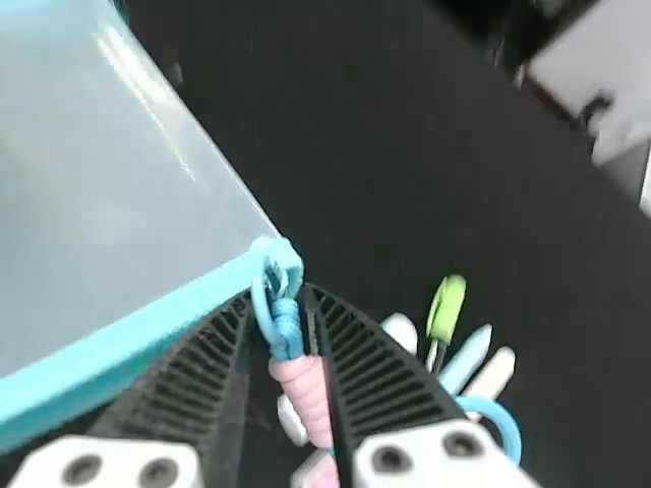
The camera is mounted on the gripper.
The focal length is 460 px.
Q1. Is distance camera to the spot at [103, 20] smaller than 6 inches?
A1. No

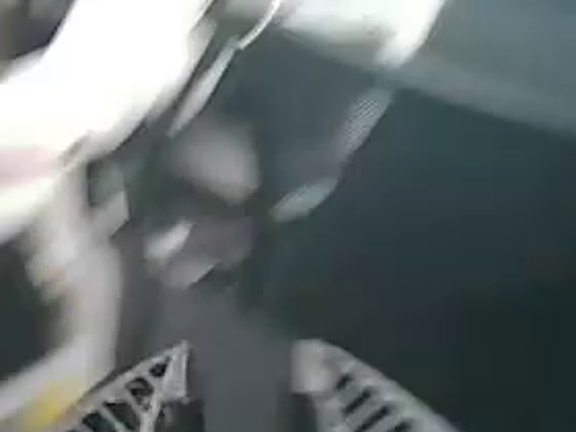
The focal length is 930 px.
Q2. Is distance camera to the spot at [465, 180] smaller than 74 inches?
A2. Yes

